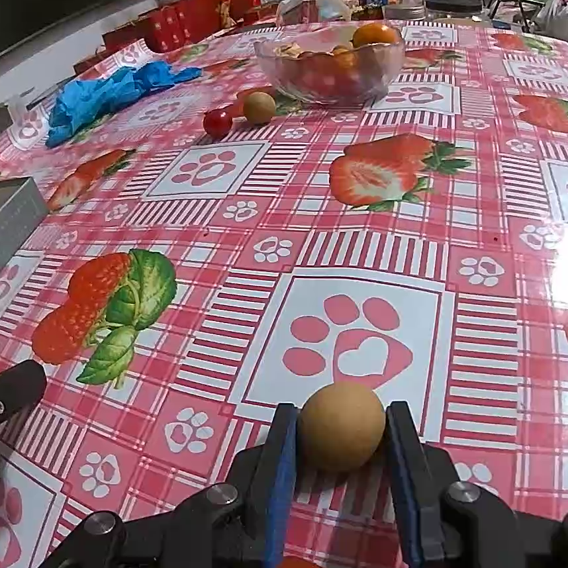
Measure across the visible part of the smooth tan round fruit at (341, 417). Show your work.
Actual size ≈ 2.8 cm
Edge pixels: (341, 380), (341, 474)
Apparent size = 474 − 380 = 94 px
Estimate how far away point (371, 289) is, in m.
0.17
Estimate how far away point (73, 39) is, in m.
1.54
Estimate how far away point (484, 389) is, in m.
0.13
